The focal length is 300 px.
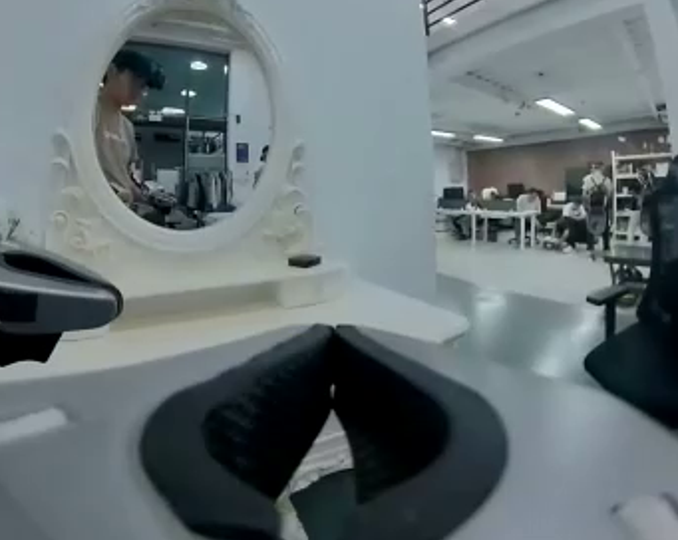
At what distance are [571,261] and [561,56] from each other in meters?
2.786

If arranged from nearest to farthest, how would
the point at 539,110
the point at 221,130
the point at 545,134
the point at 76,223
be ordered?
the point at 76,223, the point at 221,130, the point at 539,110, the point at 545,134

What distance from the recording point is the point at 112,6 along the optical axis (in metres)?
0.413

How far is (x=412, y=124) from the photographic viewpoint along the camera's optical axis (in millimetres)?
1035

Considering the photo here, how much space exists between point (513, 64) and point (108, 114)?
12.946 ft

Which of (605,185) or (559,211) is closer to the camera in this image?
(605,185)

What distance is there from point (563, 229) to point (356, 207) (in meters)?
5.112

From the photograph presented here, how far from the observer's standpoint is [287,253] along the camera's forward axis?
840mm

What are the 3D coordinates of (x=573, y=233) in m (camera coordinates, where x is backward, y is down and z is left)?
(-4.284, -0.376, -3.892)

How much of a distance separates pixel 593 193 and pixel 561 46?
272.0cm

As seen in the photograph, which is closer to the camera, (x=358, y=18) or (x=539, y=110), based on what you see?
(x=358, y=18)

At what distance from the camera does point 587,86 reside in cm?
294.3

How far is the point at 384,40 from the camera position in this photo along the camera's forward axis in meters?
0.881

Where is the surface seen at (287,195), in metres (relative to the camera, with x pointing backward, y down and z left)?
(-0.796, -0.200, 0.143)

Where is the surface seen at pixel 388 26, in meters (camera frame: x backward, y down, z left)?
(-0.875, -0.908, -0.200)

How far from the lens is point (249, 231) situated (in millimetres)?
769

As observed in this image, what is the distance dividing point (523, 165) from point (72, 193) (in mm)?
5850

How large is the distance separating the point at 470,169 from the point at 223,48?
5197 mm

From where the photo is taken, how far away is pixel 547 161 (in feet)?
14.279

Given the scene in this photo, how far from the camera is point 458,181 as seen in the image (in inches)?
181.67

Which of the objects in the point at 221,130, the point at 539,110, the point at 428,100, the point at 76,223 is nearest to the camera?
the point at 76,223

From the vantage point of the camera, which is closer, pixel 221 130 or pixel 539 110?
pixel 221 130

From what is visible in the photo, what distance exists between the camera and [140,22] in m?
0.475
